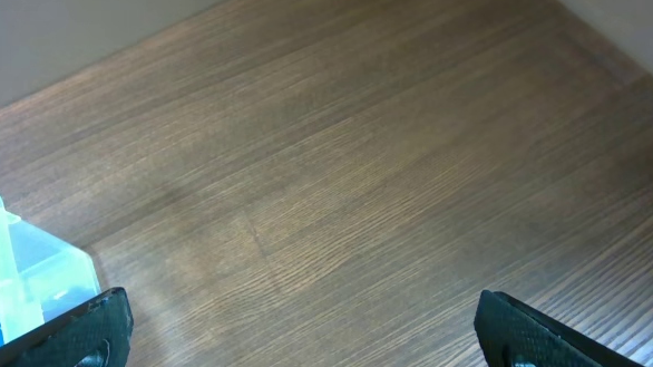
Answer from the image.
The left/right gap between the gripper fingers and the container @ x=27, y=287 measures 19.6 cm left.
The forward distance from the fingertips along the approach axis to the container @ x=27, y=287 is 11.8 cm.
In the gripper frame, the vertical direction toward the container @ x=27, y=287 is down.
